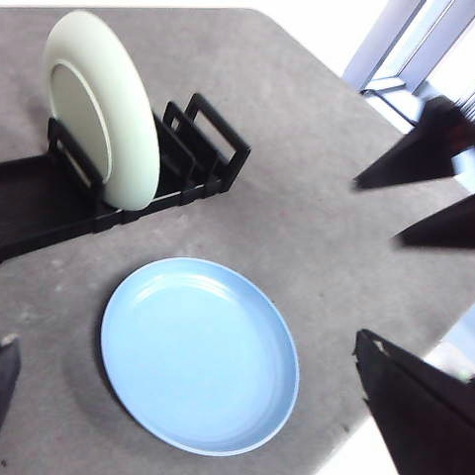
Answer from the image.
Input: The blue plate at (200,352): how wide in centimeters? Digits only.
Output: 20.1
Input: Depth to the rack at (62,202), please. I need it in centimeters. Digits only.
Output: 50.9
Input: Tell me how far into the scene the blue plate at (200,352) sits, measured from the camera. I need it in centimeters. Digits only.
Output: 45.2
